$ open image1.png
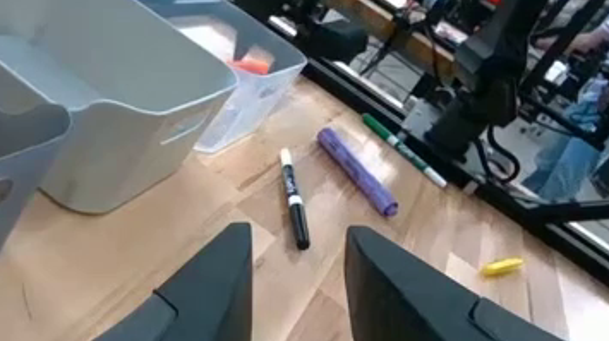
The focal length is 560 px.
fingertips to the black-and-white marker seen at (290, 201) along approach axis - 12.6 inches.
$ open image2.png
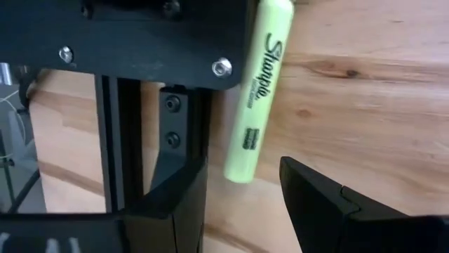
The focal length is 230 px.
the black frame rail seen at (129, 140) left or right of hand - Left.
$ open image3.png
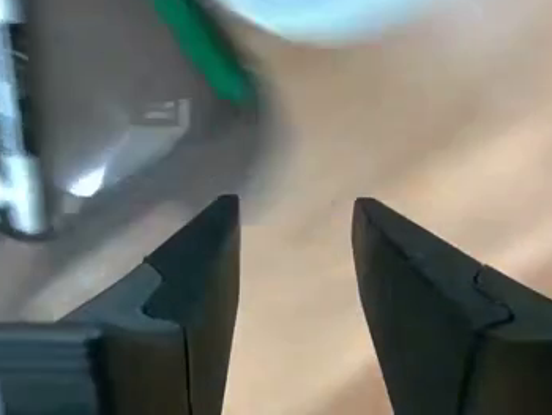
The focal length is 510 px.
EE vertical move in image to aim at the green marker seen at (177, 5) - Up.
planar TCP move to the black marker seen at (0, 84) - Left 4.1 inches, then up 0.4 inches.
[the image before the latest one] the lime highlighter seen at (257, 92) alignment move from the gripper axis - Right 0.2 inches, then up 1.3 inches.
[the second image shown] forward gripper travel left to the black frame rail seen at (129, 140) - 1.9 inches.
